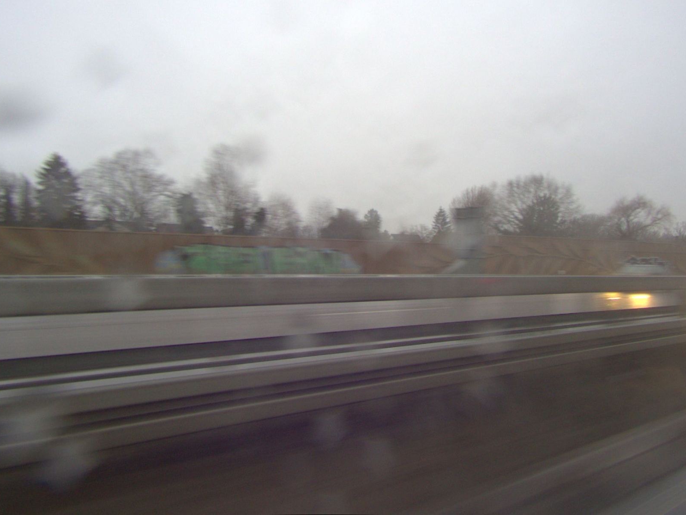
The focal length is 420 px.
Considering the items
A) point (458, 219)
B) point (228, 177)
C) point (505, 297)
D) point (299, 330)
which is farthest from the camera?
point (228, 177)

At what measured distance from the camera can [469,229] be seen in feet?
90.6

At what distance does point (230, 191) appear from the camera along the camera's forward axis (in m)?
59.6

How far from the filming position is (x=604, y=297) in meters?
5.20

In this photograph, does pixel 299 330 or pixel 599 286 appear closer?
pixel 299 330

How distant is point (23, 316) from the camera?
201 centimetres

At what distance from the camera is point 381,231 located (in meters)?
64.6

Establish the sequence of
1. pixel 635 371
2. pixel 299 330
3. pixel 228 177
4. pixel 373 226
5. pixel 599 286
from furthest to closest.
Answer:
pixel 373 226 → pixel 228 177 → pixel 635 371 → pixel 599 286 → pixel 299 330

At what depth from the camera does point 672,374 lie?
5645 millimetres

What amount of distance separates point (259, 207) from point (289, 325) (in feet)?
188

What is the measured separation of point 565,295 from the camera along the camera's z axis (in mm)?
4533

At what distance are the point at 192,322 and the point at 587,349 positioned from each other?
394cm

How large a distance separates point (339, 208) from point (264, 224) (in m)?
11.4

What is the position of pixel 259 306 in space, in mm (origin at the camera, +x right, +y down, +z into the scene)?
(-533, 298, 2660)

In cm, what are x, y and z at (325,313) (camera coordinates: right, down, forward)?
(-12, 38, 296)

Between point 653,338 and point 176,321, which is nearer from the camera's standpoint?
point 176,321

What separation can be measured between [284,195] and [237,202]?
955 centimetres

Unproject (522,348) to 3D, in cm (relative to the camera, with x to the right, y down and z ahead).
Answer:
(161, 79, 387)

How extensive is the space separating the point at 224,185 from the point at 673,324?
5865 cm

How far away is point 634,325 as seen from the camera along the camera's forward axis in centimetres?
492

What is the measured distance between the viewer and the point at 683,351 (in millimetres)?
6696

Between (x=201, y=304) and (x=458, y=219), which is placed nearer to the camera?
(x=201, y=304)

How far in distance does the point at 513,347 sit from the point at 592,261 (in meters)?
48.5
